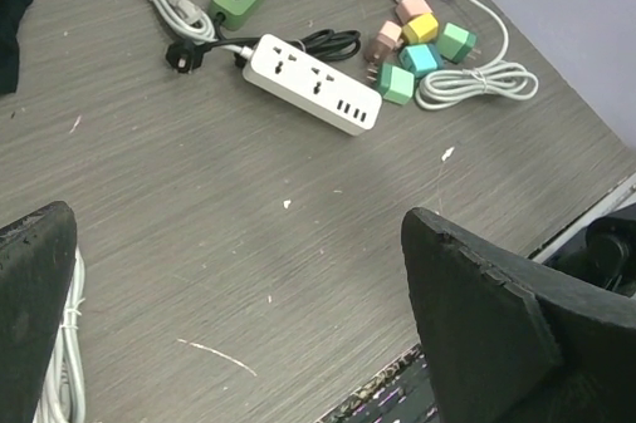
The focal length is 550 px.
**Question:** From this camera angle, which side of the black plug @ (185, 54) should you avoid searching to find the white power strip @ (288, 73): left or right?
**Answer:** left

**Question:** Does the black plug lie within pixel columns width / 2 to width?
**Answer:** no

